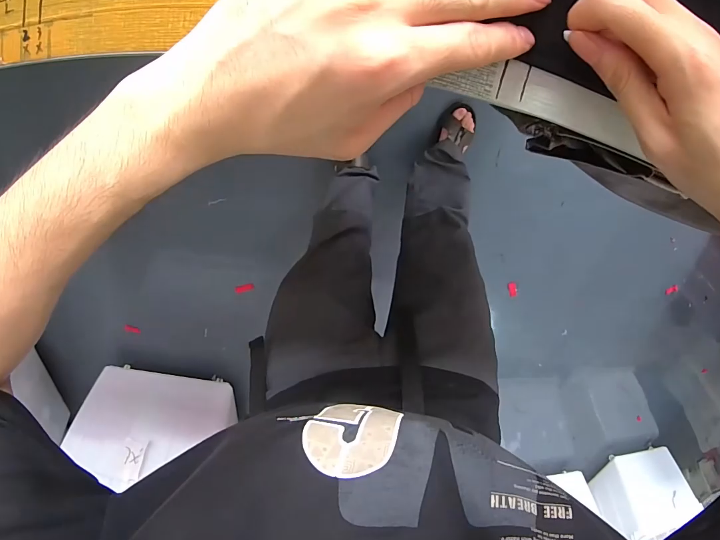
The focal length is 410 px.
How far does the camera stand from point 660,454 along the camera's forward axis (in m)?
1.921

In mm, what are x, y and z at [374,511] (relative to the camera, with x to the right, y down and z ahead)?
(8, 130, 193)

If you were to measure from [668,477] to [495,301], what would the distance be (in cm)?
187.6

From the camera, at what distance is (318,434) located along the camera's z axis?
0.235 m

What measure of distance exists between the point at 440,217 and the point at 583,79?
580 mm

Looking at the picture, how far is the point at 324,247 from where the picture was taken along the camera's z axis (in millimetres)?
668

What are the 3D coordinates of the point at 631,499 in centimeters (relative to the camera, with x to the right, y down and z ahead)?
(164.8, 136.5, 178.0)

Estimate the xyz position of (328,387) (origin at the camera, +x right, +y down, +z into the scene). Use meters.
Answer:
(-0.036, 0.130, 0.444)

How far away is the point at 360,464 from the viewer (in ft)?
0.714

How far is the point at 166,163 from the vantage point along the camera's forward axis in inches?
5.61

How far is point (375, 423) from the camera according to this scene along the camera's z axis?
248mm

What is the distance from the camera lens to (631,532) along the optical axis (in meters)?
1.664

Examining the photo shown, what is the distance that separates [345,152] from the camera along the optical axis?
0.160m

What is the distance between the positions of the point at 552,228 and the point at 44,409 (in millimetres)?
2195

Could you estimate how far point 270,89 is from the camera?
12.8 centimetres

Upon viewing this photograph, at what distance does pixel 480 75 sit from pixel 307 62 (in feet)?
0.303
